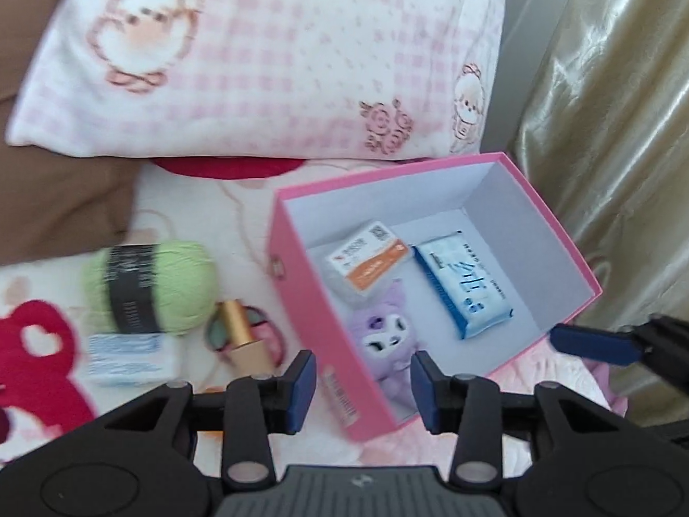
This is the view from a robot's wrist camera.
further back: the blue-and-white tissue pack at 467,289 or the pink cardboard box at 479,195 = pink cardboard box
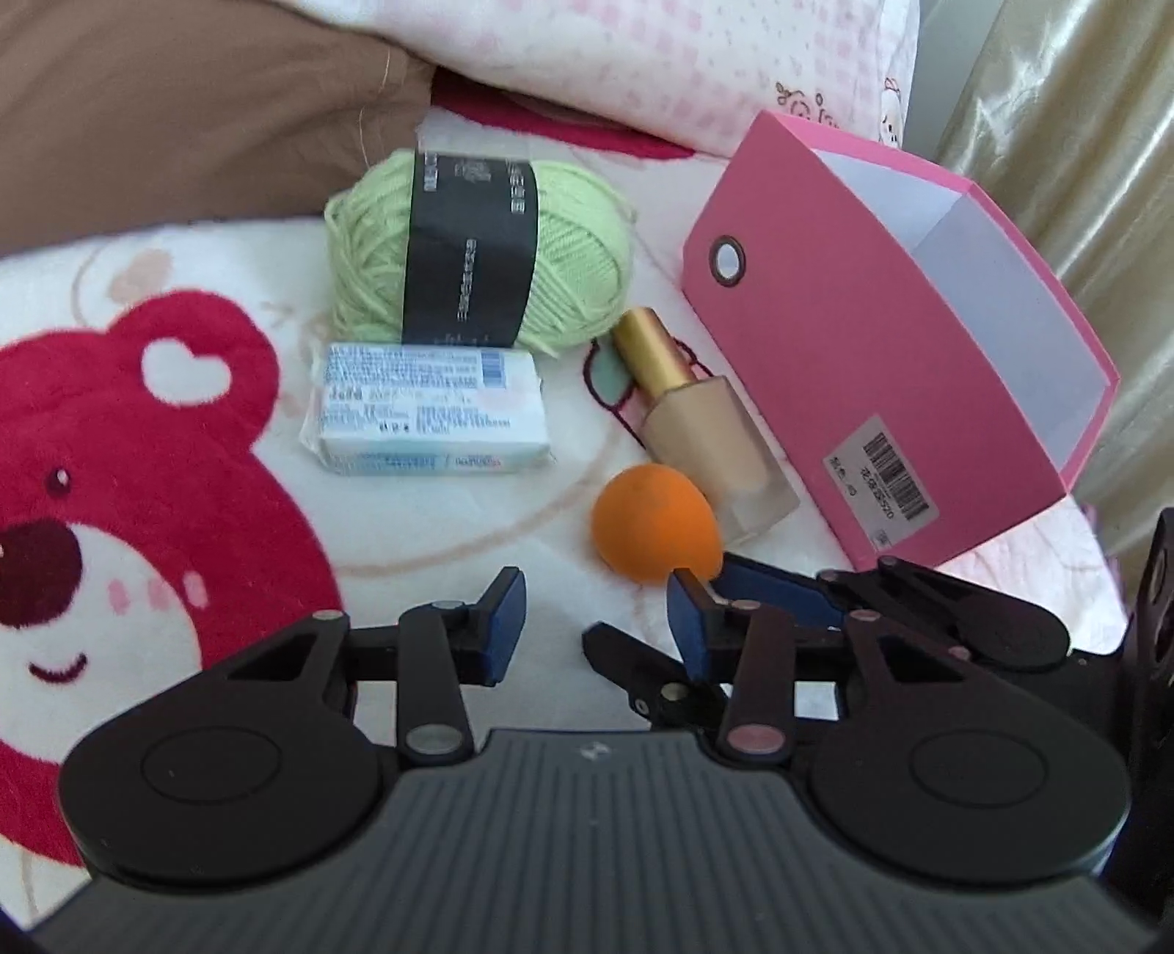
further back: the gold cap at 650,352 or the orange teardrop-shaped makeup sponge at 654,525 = gold cap
